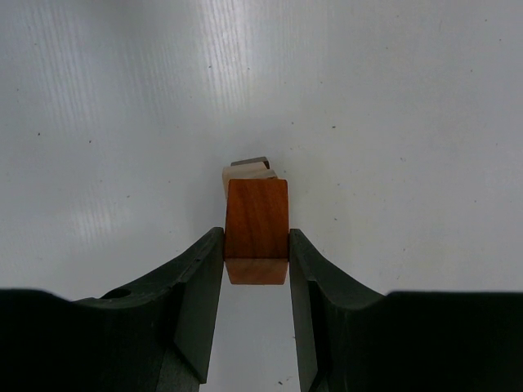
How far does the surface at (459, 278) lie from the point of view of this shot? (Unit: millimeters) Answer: I'd say 316mm.
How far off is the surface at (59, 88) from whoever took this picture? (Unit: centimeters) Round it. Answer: It's roughly 24cm from the lens.
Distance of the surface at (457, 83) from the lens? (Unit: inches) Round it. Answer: Roughly 11in from the viewpoint.
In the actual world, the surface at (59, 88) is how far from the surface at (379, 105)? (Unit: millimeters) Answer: 256mm
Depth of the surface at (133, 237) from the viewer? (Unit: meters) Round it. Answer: Depth: 0.28m.
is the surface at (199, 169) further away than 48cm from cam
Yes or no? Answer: No
